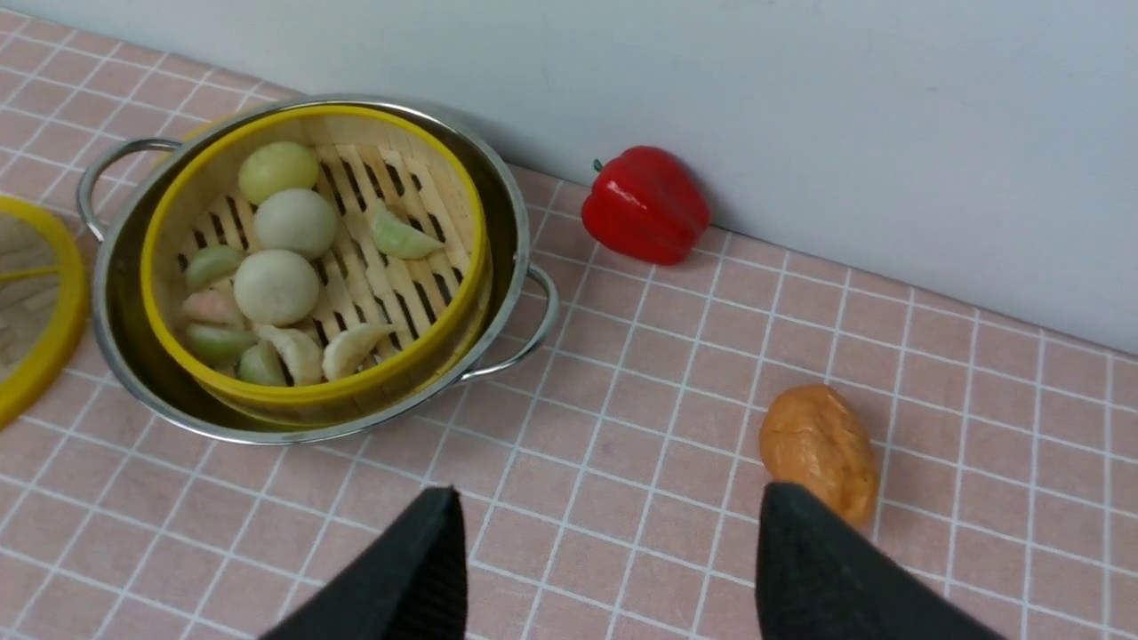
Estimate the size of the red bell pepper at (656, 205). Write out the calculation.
Physical size ≈ 9.3 cm
Edge pixels: (592, 188), (710, 221)
Apparent size = sqrt((710 - 592)^2 + (221 - 188)^2) = 123 px
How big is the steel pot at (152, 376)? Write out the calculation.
Physical size ≈ 28.3 cm
Edge pixels: (93, 325), (526, 213)
Apparent size = sqrt((526 - 93)^2 + (325 - 213)^2) = 447 px
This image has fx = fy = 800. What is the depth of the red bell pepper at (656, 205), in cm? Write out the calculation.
Distance = focal length * physical size / apparent size = 800 * 9.3 / 123 = 60.5 cm
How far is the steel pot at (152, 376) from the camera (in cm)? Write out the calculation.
Distance = focal length * physical size / apparent size = 800 * 28.3 / 447 = 50.6 cm
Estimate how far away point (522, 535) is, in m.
0.517
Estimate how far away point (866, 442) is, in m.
0.497
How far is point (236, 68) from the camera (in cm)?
70.9
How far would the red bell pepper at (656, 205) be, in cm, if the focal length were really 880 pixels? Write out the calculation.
Distance = focal length * physical size / apparent size = 880 * 9.3 / 123 = 66.5 cm
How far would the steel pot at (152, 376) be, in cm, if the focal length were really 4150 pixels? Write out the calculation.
Distance = focal length * physical size / apparent size = 4150 * 28.3 / 447 = 262.7 cm
